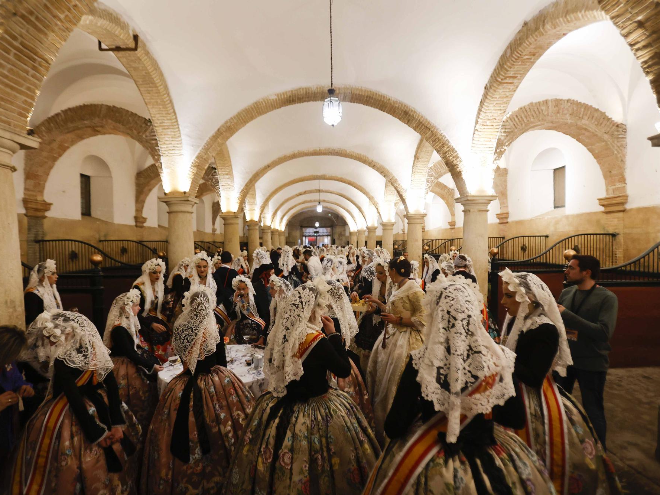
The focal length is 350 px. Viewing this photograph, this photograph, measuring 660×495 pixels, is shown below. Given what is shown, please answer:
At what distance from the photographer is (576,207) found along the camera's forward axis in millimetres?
11667

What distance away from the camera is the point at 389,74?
8143mm

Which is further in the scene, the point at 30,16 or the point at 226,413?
the point at 30,16

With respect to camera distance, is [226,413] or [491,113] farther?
[491,113]

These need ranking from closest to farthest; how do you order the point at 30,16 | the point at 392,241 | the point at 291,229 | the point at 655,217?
the point at 30,16 → the point at 655,217 → the point at 392,241 → the point at 291,229

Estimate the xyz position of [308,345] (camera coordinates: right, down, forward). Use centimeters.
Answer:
(-13, 58, 208)

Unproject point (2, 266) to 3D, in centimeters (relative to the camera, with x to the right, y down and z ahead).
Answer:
(-281, 17, 288)

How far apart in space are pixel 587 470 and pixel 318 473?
1.59 meters

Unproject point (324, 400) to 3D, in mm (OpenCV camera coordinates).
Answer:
(-38, 951, 2166)

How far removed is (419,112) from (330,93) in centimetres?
291

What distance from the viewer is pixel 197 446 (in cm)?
245

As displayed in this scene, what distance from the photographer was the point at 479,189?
317 inches

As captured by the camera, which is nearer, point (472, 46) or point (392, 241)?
point (472, 46)

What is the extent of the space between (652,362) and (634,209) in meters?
5.85

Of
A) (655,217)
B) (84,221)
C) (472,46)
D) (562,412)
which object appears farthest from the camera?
(84,221)

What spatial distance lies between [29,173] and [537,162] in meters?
17.2

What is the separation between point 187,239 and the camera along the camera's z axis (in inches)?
327

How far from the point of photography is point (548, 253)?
1264 cm

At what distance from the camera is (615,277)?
805 cm

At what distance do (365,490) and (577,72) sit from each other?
11256 millimetres

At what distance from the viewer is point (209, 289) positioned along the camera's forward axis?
128 inches

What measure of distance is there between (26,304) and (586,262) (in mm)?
5837

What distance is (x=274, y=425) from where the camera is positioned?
2066mm
